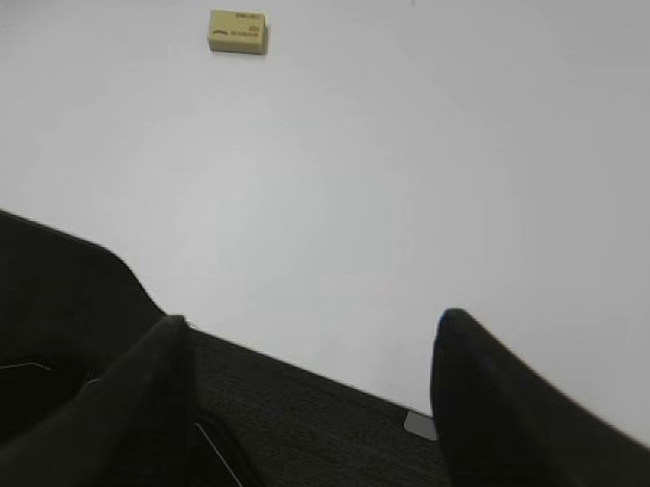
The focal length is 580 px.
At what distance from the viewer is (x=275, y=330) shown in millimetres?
305

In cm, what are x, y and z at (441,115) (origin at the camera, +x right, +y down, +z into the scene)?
(6.8, -7.5, 34.1)

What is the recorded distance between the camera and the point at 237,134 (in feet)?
1.097

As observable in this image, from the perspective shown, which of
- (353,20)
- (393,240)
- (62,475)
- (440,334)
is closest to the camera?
(62,475)

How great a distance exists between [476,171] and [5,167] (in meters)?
0.262

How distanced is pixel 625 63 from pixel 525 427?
34.1 cm

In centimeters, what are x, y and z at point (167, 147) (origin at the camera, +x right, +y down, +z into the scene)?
(-8.9, -5.4, 33.1)

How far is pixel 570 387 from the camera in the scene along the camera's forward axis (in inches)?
11.85

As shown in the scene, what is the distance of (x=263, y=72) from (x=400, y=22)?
9.0 centimetres

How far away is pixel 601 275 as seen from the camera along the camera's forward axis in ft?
1.041

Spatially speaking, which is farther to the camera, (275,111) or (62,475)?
(275,111)

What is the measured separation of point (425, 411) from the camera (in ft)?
0.972

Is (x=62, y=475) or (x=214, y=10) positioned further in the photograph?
(x=214, y=10)

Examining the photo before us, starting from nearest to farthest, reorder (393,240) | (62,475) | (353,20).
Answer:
(62,475) → (393,240) → (353,20)

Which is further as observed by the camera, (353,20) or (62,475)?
(353,20)

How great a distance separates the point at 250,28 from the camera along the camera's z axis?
34.0cm

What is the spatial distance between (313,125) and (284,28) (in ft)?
0.221

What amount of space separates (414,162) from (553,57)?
111 millimetres

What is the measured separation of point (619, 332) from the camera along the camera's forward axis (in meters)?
0.309

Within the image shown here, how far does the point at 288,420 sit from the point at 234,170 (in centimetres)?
73.0

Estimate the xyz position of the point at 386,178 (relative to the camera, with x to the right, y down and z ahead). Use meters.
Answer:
(0.035, -0.037, 0.329)

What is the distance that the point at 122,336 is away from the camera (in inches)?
39.25

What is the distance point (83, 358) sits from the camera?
38.81 inches
